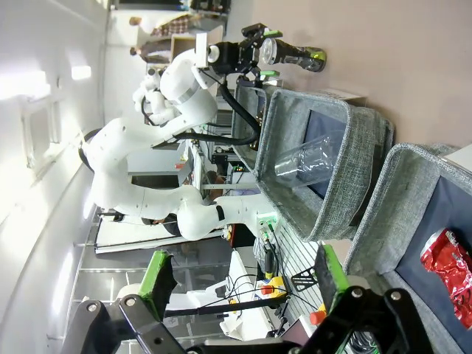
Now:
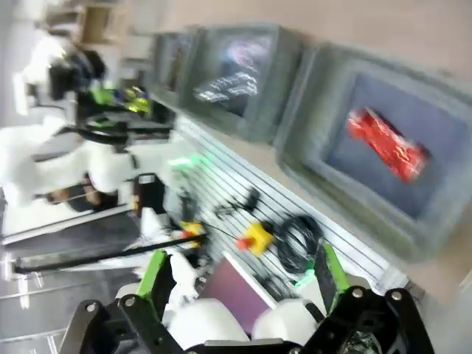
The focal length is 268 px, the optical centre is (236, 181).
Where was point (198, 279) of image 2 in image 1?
[271, 332]
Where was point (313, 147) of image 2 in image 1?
[389, 258]
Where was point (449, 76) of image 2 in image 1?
out of view
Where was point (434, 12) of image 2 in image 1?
out of view
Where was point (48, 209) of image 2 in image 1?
[144, 228]
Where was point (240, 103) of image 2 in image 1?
[321, 181]
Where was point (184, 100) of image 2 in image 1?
[263, 171]
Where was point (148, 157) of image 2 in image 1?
[235, 209]
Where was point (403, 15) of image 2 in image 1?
out of view
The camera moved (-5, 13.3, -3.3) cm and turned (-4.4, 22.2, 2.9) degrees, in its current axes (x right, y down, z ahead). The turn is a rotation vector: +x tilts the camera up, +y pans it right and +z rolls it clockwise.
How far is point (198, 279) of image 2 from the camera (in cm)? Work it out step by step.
In image 1: (271, 332)
Lens distortion: too large to triangulate
Depth by eye ≈ 96.6 cm
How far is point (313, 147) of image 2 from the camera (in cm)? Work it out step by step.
In image 1: (389, 258)
Lens distortion: too large to triangulate
Depth by eye ≈ 45.0 cm
